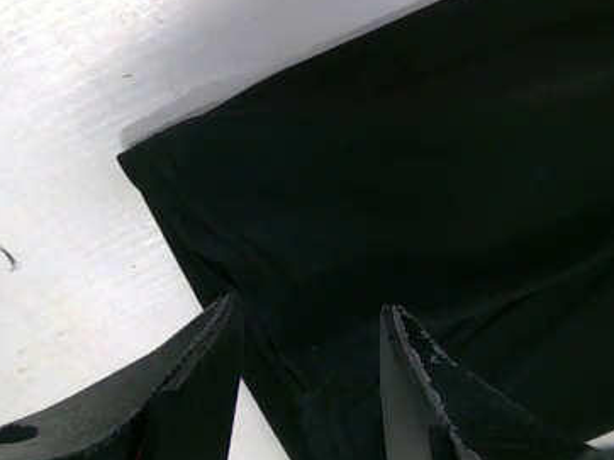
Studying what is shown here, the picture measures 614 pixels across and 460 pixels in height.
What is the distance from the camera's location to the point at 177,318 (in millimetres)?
252

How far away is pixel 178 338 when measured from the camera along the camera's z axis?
0.389 ft

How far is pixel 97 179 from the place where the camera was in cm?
22.6

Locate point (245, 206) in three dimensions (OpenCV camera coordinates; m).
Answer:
(-0.021, -0.008, 0.232)

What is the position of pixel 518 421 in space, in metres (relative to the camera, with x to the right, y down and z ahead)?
(0.027, 0.024, 0.082)

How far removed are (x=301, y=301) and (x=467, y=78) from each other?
0.328ft

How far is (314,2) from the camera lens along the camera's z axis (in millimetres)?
208

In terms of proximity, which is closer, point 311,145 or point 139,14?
point 139,14

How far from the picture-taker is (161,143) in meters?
0.219

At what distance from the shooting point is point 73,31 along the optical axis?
8.09 inches

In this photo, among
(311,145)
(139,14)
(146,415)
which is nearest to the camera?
(146,415)

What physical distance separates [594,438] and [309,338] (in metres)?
0.149

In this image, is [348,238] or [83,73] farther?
[348,238]

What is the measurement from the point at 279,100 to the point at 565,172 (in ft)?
0.356

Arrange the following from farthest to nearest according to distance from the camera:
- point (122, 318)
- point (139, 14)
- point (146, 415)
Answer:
1. point (122, 318)
2. point (139, 14)
3. point (146, 415)

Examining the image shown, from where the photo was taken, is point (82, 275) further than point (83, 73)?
Yes

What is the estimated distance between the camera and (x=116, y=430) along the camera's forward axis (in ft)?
0.253

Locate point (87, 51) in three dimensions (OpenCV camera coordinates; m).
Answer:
(-0.068, -0.055, 0.208)

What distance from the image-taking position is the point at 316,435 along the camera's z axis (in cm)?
27.6

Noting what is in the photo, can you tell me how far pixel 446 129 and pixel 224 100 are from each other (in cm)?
7.6

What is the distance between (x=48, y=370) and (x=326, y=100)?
14.7 cm

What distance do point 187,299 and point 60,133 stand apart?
0.243 ft

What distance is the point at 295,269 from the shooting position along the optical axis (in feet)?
0.806
